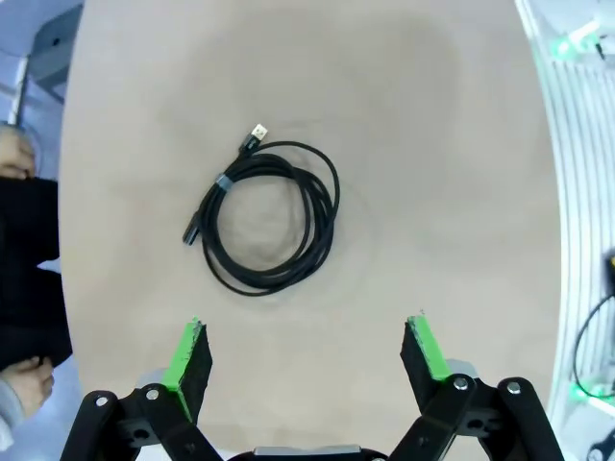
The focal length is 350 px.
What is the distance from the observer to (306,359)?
342 mm

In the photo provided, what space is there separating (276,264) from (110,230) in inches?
7.62

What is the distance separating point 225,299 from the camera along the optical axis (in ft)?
1.13

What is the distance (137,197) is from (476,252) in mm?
365

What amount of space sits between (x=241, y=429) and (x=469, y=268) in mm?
304

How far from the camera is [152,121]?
0.35 meters

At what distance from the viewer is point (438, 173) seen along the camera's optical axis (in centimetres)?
33.5

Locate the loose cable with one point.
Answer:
[264, 218]

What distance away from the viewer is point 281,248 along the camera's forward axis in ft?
1.12

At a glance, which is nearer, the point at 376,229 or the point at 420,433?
the point at 420,433

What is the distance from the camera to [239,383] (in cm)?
34.5

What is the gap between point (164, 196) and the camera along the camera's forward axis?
0.35 meters

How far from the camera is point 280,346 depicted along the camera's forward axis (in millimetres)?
343

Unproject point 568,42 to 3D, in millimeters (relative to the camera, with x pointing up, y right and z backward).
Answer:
(364, 490, -442)

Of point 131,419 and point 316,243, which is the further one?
point 316,243

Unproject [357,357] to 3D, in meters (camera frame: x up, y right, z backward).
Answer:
(-0.124, 0.052, -0.340)

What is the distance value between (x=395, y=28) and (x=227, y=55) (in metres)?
0.19

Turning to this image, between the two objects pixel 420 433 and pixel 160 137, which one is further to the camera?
pixel 160 137
